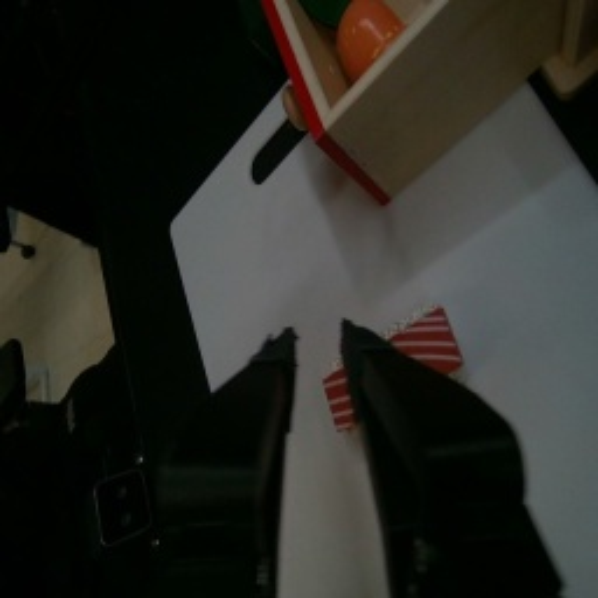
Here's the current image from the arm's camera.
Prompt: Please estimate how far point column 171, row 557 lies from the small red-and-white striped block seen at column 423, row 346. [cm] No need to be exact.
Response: That's roughly 15 cm.

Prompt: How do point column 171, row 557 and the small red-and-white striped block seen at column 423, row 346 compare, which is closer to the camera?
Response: Point column 171, row 557 sits closer.

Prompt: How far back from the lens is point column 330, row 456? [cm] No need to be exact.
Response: I'd say 23 cm.

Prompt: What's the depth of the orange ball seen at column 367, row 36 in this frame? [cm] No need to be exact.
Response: Close to 21 cm.

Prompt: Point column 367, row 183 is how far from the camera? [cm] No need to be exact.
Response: It's about 21 cm away.

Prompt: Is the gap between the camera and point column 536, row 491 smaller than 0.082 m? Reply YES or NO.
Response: NO

